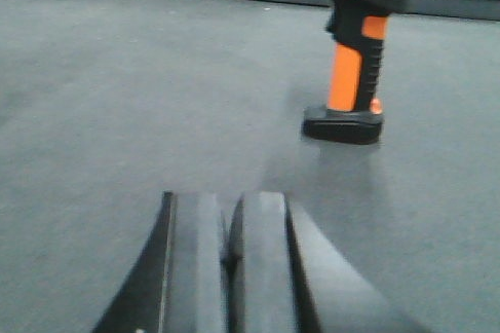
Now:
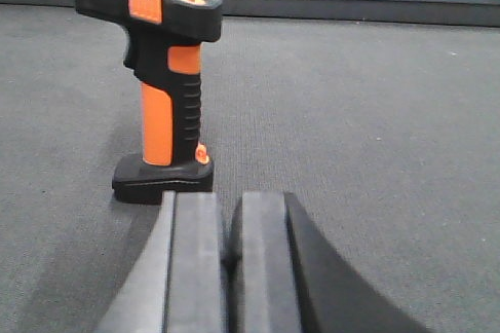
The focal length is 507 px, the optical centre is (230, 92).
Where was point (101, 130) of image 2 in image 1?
[280, 89]
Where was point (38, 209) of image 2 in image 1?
[249, 134]
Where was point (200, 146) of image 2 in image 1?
[375, 100]
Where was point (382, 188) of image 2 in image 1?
out of view
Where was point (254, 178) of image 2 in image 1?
[413, 133]
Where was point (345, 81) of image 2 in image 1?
[489, 70]
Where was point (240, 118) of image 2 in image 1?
[394, 91]
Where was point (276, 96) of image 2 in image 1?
[424, 77]
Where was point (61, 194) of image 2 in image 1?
[262, 127]
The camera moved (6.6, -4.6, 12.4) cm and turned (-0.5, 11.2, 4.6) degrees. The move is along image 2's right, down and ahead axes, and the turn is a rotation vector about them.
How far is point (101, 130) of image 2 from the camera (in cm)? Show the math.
Same point in image 1: (280, 89)
Lens distortion: small
Corrected for the turn = (280, 89) rotated by (0.5, -11.2, -4.6) degrees = (180, 85)
Disparity in x = 180 - 101 = 79 px
Pixels from centre = 180 - 230 = -50 px
Depth = (focal length * move right - pixels from centre * move ahead) / disparity = (507 * 6.6 - (-50) * 12.4) / 79 = (3346.2 - (-620)) / 79 = 3966.2 / 79 = 50.2 cm
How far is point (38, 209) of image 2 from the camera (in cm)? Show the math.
Same point in image 1: (249, 134)
Lens distortion: small
Corrected for the turn = (249, 134) rotated by (0.5, -11.2, -4.6) degrees = (153, 132)
Disparity in x = 153 - 38 = 115 px
Pixels from centre = 153 - 230 = -77 px
Depth = (focal length * move right - pixels from centre * move ahead) / disparity = (507 * 6.6 - (-77) * 12.4) / 115 = (3346.2 - (-954.8)) / 115 = 4301 / 115 = 37.4 cm
